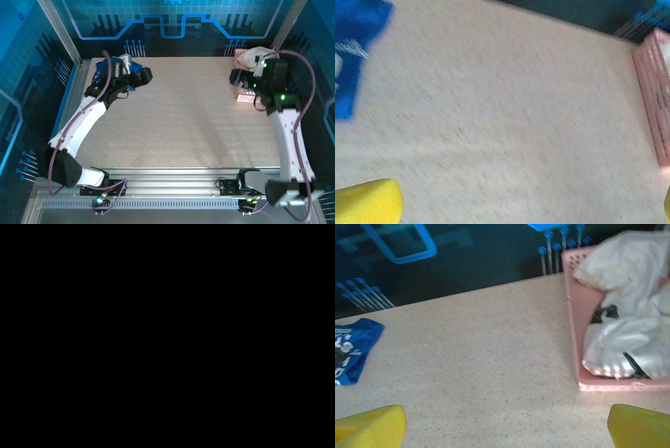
The blue t-shirt at pixel x=336, y=61 sits 32.2 cm from the gripper's fingertips.
